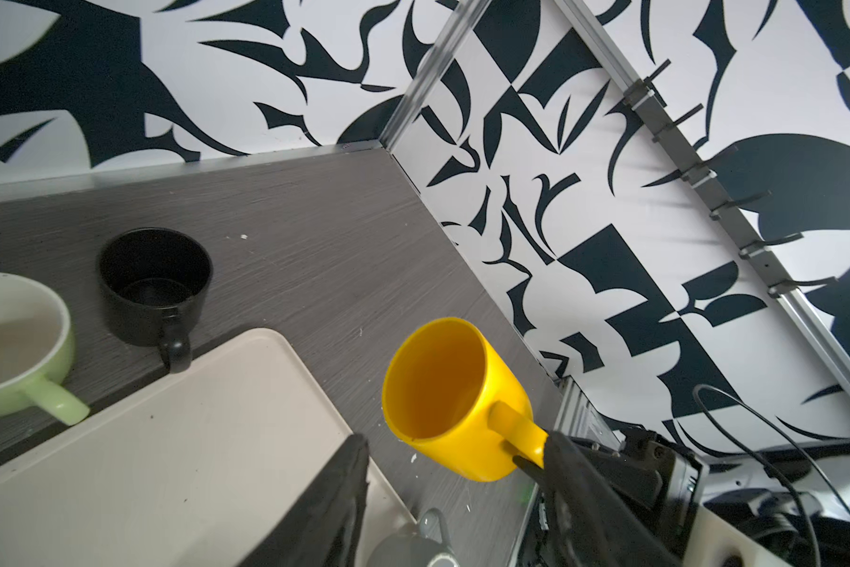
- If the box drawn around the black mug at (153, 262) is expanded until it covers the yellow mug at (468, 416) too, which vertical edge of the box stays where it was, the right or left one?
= left
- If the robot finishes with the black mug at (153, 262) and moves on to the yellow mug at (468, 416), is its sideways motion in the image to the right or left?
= right
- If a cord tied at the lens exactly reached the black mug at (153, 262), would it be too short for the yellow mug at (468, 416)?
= no
